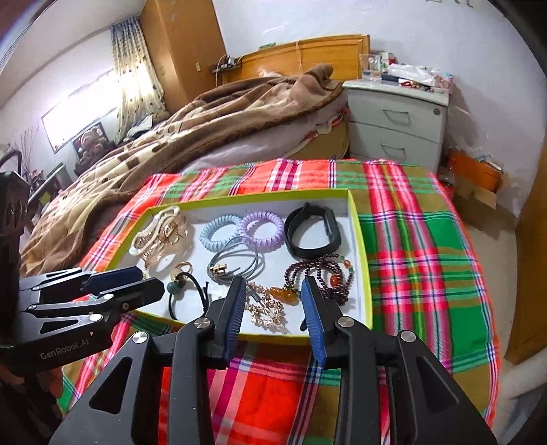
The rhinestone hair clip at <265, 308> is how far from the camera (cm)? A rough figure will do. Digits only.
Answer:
17
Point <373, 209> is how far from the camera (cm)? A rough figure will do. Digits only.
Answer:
23
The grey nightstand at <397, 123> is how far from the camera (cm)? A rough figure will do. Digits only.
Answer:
58
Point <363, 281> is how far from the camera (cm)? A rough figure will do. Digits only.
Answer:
14
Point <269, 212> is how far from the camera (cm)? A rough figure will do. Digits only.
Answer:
24
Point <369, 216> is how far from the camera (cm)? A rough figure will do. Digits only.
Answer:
22
